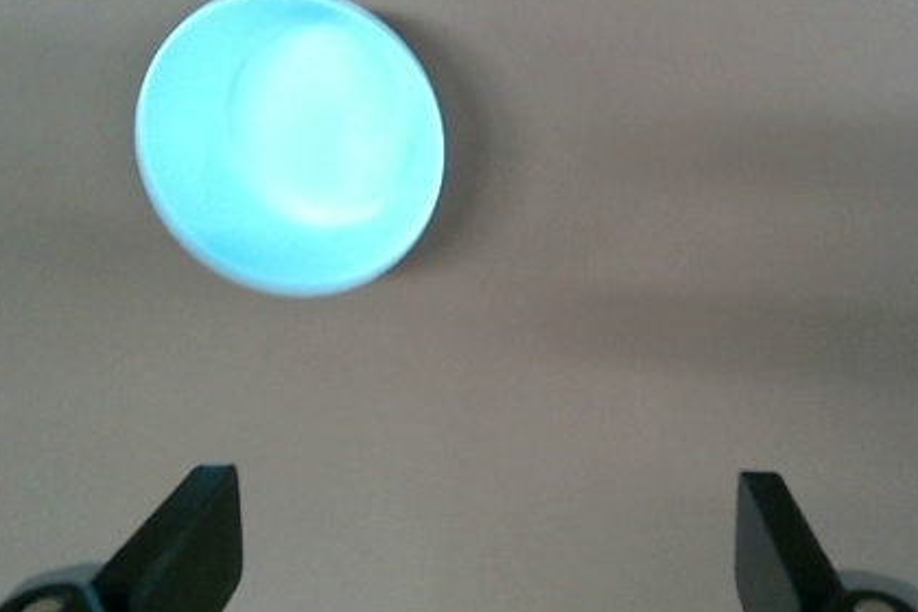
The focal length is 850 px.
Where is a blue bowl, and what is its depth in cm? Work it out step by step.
Pixel: (287, 123)
Edges: (136, 142), (442, 142)
Size in the image = 442 − 136 = 306 px
Actual size ≈ 11.8 cm
Distance from the camera = focal length × actual size / size in the image = 850 × 11.8 / 306 = 32.8 cm
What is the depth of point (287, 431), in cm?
39.9
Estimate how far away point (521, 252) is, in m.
0.374
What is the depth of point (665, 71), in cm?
35.3
